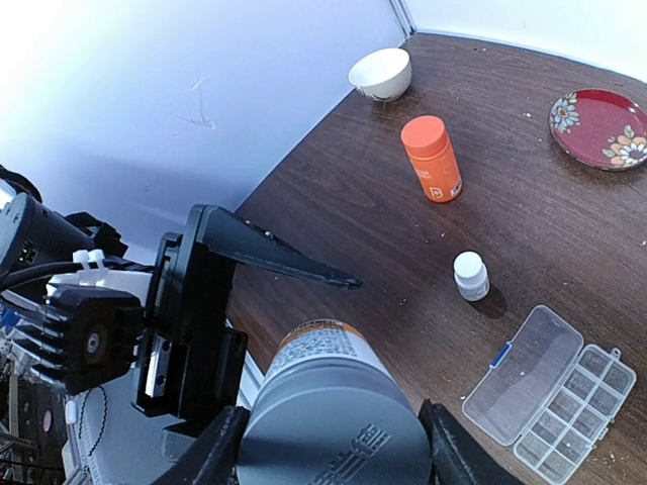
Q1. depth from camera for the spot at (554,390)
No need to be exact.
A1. Maybe 0.26 meters.

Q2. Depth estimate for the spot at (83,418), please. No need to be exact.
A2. Depth: 0.57 meters.

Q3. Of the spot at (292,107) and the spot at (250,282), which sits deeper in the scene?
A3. My answer is the spot at (292,107).

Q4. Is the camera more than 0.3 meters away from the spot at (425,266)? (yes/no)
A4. Yes.

